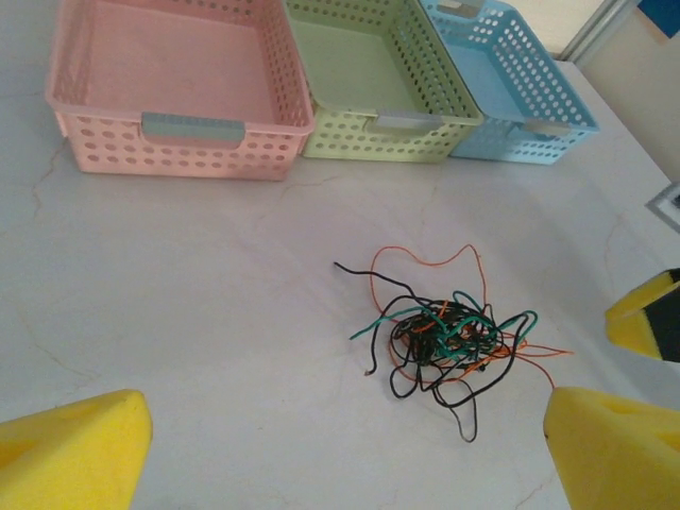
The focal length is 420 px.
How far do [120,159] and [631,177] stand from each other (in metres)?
0.750

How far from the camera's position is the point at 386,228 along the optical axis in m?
0.453

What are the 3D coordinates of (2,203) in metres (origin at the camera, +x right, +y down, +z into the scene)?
(-0.273, -0.041, 0.334)

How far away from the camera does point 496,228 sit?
510 mm

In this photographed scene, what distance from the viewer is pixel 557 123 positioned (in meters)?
0.522

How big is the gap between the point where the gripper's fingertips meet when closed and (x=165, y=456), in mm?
246

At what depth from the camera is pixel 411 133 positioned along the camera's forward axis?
46.2 cm

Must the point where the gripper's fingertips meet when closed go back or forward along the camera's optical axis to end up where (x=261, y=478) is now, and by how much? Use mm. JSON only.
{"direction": "forward", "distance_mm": 200}

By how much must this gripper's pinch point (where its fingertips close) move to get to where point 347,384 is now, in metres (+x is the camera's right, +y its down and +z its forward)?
(0.005, 0.074, 0.256)

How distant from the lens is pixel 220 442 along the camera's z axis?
0.972 feet

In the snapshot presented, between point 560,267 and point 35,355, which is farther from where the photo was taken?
point 560,267

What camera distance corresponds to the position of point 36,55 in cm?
42.1

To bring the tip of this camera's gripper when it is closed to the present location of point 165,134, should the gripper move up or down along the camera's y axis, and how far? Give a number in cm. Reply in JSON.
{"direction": "up", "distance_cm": 13.0}

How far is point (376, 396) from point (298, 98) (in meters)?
0.288

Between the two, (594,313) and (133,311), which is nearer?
(133,311)

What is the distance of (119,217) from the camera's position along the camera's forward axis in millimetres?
361

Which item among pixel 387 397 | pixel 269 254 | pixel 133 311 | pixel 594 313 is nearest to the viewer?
pixel 133 311

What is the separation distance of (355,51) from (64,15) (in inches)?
14.71

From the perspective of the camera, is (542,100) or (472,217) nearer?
(472,217)

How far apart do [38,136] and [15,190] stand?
6.3 centimetres

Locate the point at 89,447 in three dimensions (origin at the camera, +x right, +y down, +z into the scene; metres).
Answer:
(-0.045, 0.035, 0.075)

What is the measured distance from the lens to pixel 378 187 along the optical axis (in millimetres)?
482

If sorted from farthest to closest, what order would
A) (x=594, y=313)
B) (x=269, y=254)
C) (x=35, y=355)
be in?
(x=594, y=313), (x=269, y=254), (x=35, y=355)

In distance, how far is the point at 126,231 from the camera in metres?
0.357

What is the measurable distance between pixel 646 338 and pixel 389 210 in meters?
0.263

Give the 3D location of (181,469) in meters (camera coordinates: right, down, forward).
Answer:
(-0.108, 0.145, 0.281)

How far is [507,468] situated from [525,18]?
2.528 feet
